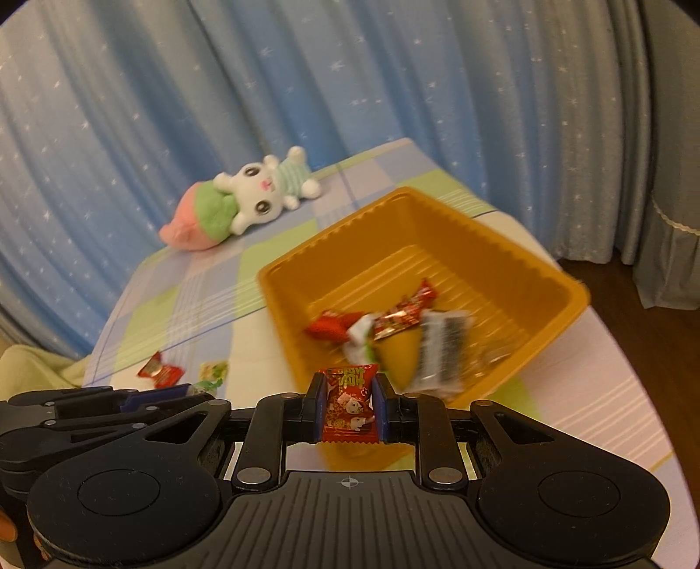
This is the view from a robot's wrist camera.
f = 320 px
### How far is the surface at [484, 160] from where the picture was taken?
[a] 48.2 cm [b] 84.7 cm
[b]

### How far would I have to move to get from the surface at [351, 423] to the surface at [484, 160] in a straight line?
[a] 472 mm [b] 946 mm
[b]

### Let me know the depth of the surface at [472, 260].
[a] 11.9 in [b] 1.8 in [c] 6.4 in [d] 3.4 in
[a]

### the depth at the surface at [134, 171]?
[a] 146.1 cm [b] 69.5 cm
[b]

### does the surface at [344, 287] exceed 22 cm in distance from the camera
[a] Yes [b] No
[a]

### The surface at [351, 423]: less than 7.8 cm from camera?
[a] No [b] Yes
[a]

